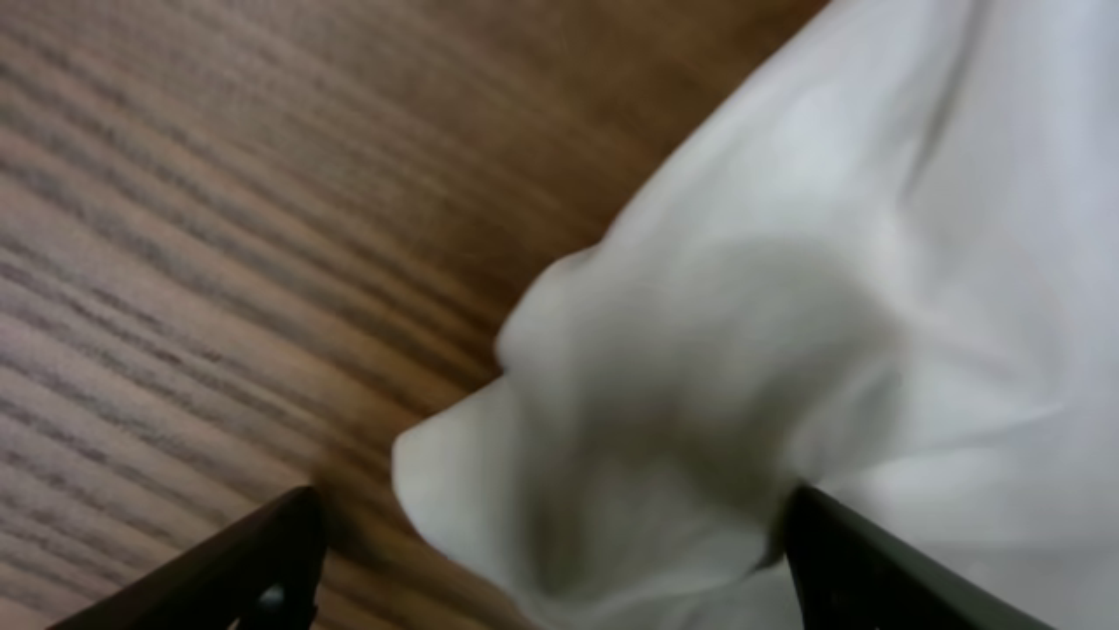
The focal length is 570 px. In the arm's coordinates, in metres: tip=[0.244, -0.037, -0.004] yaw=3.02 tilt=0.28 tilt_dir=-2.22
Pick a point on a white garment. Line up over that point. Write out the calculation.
White garment: pixel (829, 322)
Going straight down, the gripper lands at: (552, 509)
Offset right in the image ≈ 0.048 m
Offset up in the image ≈ 0.032 m
Image right, in the arm's axes = (cos(yaw), sin(yaw)) = (cos(3.02), sin(3.02)) = (-0.993, 0.121)
Image up, in the arm's axes = (-sin(yaw), cos(yaw)) = (-0.121, -0.993)
Move = offset right × image right + offset up × image up = 0.048 × (-0.993, 0.121) + 0.032 × (-0.121, -0.993) = (-0.052, -0.026) m
Target = tip + move = (0.244, -0.037) + (-0.052, -0.026) = (0.192, -0.063) m
Distance to move = √((-0.052)² + (-0.026)²) = 0.058 m
Already lined up (within 0.02 m)? 0.058 ≥ 0.02, so no
